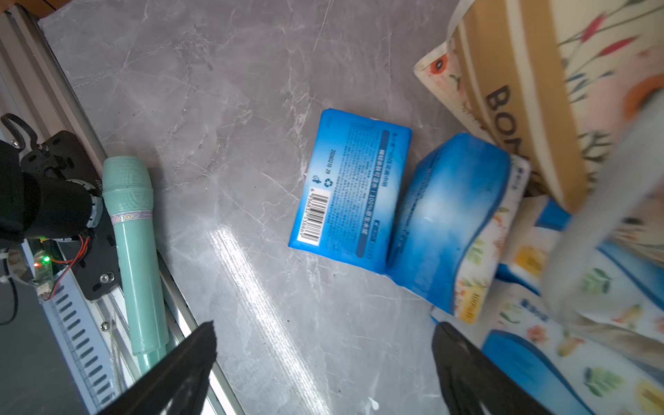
**Please say if the blue tissue pack at (342,228) is on the left or right of the tool.**
Right.

**Test item: indicate whether the barcode is located left or right of the gripper.**
Left.

**How far forward must the end effector still travel before its fingertips draw even with the blue tissue pack at (342,228)?**
4.3 inches.

**Distance the end effector must still advance to draw even with the barcode?**
4.3 inches.

